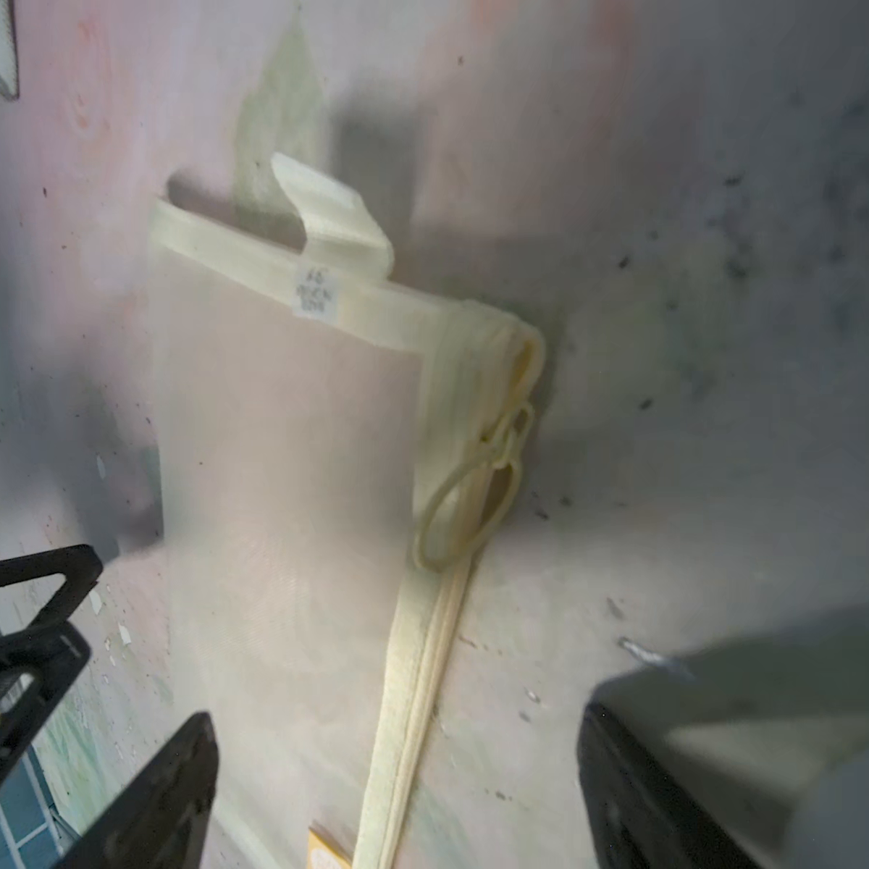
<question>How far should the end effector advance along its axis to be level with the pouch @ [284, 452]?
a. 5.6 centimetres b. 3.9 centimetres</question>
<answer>a</answer>
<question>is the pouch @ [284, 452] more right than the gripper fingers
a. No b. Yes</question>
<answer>a</answer>
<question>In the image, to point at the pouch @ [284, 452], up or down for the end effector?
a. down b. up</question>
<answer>b</answer>
